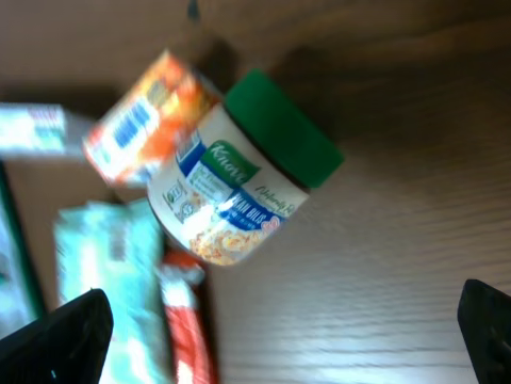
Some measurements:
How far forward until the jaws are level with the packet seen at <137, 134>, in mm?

104 mm along the approach axis.

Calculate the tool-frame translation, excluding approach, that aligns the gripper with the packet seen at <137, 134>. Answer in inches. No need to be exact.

The gripper should go 3 in to the left and 1 in up.

